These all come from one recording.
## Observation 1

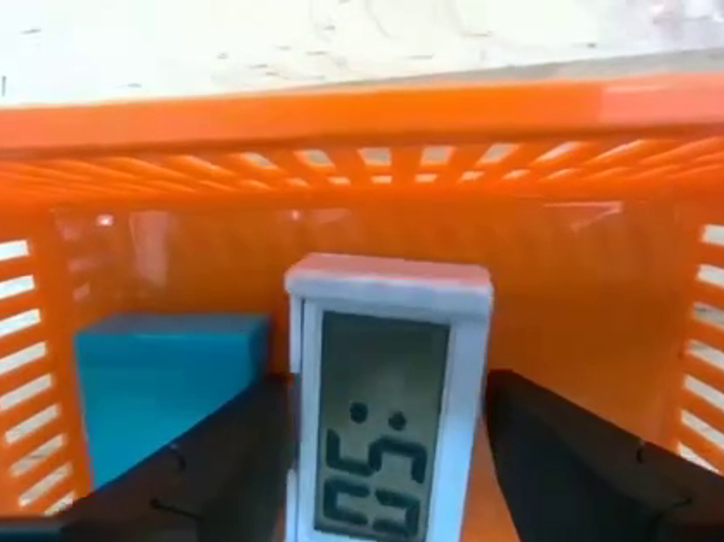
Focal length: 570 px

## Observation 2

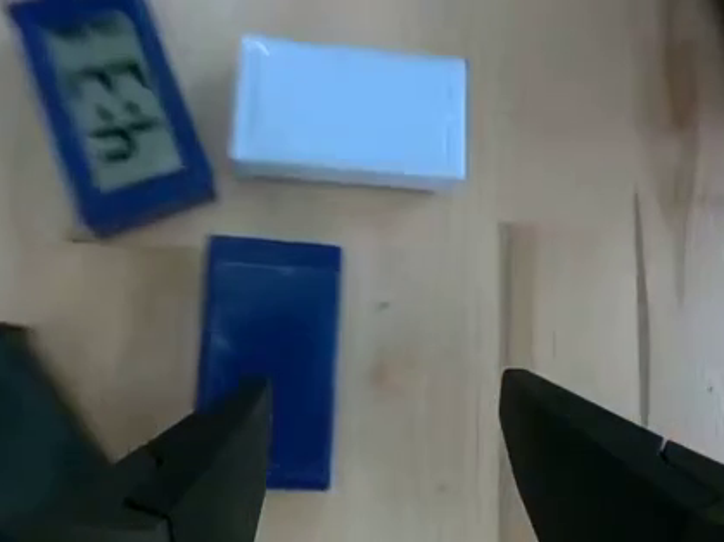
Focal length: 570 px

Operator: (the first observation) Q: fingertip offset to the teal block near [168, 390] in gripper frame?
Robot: left 45 mm / up 4 mm / back 1 mm
